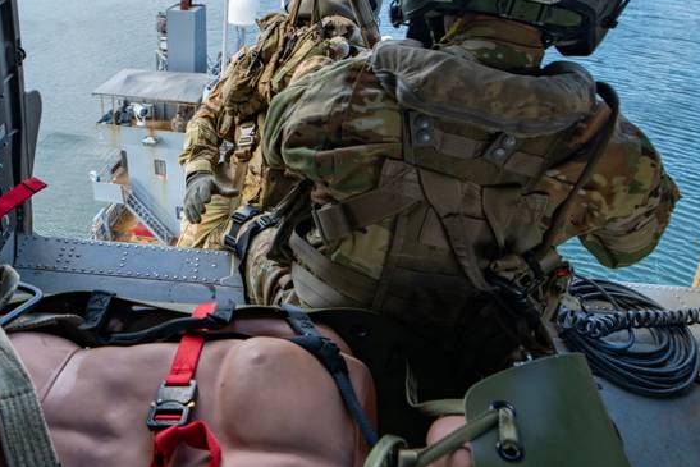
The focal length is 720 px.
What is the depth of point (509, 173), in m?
0.755
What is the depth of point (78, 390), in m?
0.553
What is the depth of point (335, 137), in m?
0.795
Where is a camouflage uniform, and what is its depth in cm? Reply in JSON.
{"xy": [367, 137], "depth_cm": 77.8}
